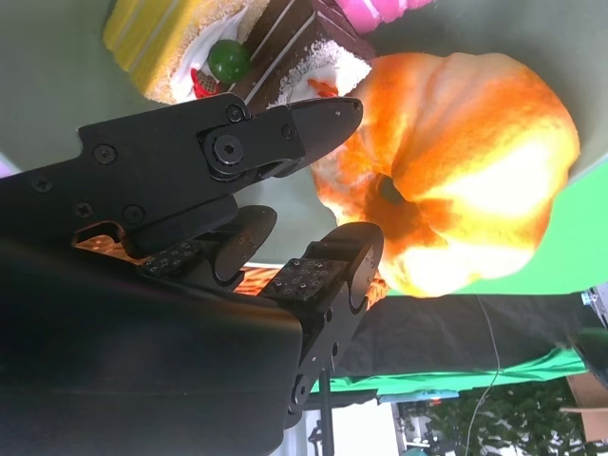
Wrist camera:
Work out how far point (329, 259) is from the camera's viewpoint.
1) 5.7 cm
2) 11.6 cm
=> 2
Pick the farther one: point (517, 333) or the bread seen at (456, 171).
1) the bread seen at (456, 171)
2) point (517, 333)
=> 2
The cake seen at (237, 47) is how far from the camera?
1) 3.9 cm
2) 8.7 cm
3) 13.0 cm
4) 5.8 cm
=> 3
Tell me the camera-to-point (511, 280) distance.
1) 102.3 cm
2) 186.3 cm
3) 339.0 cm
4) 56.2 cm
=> 4
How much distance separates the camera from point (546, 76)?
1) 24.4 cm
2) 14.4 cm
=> 2
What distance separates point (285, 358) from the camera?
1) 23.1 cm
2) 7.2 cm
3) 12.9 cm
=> 2
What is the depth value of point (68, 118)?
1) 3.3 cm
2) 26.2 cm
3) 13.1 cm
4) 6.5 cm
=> 3
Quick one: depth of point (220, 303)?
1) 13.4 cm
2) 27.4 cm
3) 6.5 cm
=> 3
